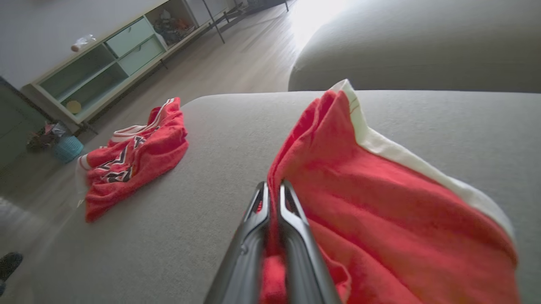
Query: From where this photo was taken, how far away is the point at (x=412, y=10) in centimetres? Use a full sentence.
Result: The point at (x=412, y=10) has a depth from the camera of 43.3 centimeters.
Query: Tell me the distance from the camera to the point at (x=386, y=50). I need it in centimetres. Use a full sentence.
Result: From the lens, the point at (x=386, y=50) is about 39.5 centimeters away.
Query: Report the depth difference of the point at (x=93, y=35) with respect to the point at (x=149, y=235). I need it in centimetres. Use a full sentence.
Result: The point at (x=93, y=35) sits deeper in the scene than the point at (x=149, y=235), by 145.8 centimeters.
